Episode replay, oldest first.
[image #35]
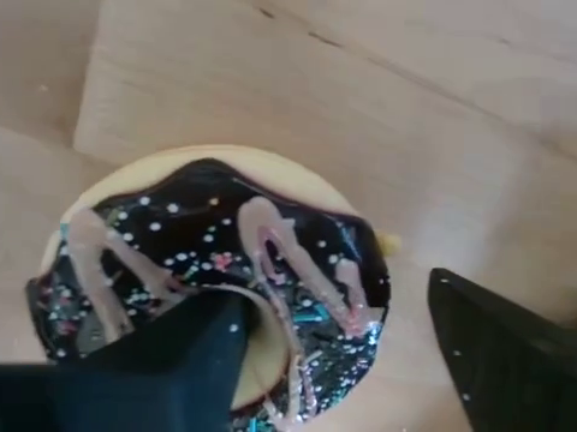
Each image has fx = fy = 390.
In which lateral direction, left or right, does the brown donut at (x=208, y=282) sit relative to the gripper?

left

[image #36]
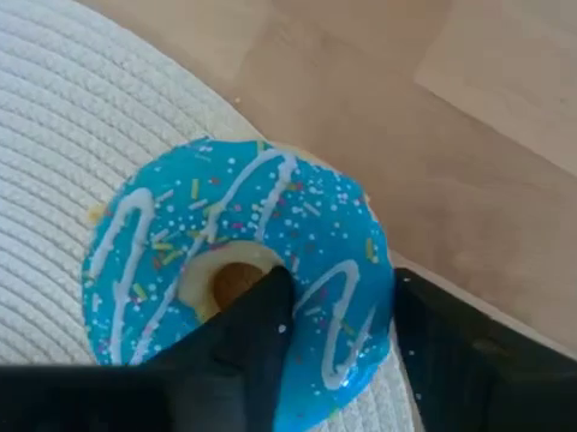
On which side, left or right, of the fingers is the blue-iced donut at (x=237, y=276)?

left

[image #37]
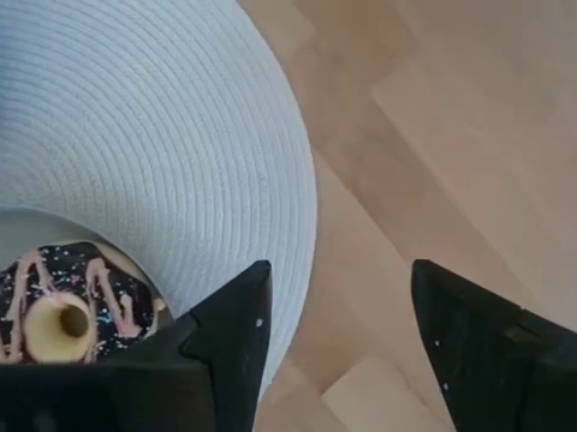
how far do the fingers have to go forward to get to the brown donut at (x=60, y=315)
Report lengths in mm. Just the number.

64

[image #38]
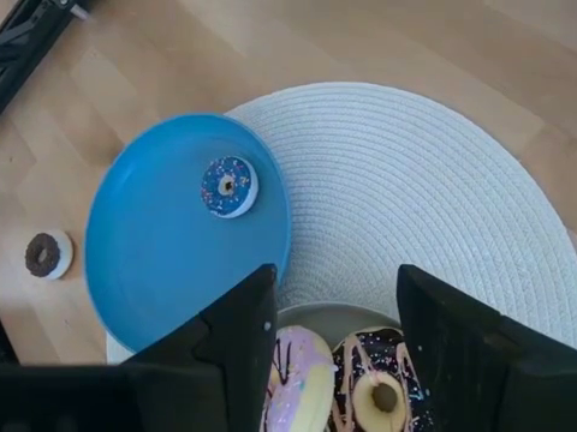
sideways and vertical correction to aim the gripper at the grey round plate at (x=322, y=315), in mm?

left by 3 / down by 107

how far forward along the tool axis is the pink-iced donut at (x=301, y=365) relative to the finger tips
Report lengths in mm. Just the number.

87

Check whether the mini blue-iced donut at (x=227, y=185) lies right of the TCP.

No

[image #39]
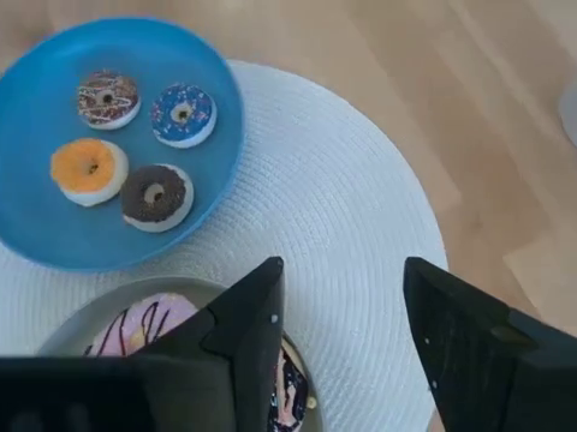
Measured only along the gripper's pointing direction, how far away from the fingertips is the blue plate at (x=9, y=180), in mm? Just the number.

186

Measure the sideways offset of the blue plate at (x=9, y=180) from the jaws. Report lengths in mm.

left by 241

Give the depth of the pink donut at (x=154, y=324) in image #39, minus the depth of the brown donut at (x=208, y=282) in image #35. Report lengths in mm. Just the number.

143

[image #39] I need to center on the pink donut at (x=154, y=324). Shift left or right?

left

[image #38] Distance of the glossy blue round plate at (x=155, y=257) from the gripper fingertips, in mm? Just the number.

280

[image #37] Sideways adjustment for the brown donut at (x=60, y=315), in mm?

left by 135

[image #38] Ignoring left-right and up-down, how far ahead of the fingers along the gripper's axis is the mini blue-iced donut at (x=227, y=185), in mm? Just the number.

205

